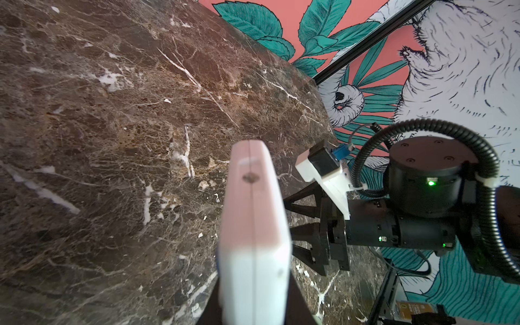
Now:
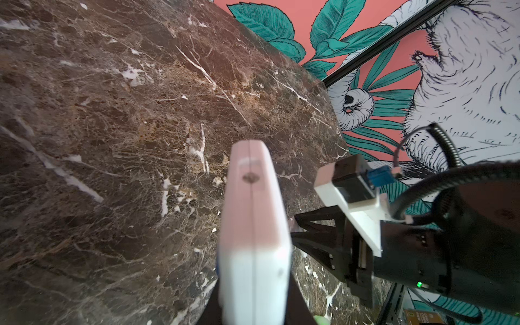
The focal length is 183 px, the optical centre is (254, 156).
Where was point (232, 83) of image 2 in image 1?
[218, 84]
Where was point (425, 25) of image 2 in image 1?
[411, 21]
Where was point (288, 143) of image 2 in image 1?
[277, 143]
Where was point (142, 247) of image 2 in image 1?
[123, 257]
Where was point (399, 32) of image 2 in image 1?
[387, 28]
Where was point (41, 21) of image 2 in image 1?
[7, 27]
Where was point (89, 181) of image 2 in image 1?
[63, 192]
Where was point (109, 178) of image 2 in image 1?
[86, 189]
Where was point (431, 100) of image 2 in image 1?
[419, 94]
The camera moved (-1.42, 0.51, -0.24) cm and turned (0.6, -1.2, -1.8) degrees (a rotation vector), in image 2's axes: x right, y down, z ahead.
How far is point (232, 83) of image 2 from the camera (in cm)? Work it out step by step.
In image 1: (218, 84)
Lens distortion: small
Without the rotation = (218, 84) rotated by (-0.6, 1.2, 1.8) degrees = (224, 85)
Parallax in x = 224 − 232 = -8 px, too small to triangulate
Depth ≈ 34.9 cm
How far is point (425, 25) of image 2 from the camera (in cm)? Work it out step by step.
In image 1: (411, 21)
Lens distortion: small, but non-square pixels can throw off triangulation
Depth ≈ 61.6 cm
